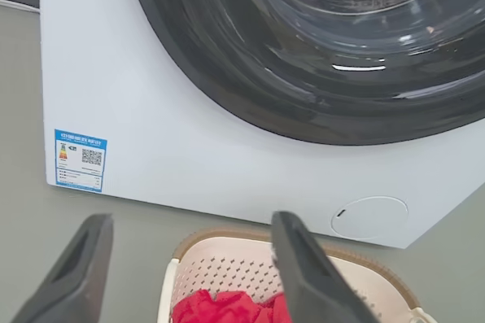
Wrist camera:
Prompt: How much is the width of the blue-bordered label seen at (78, 148)? I need it in millimeters.
Response: 77mm

Prompt: Estimate how far from the lens the white washing machine seen at (320, 45) is. I need it in millimeters.
Response: 439mm

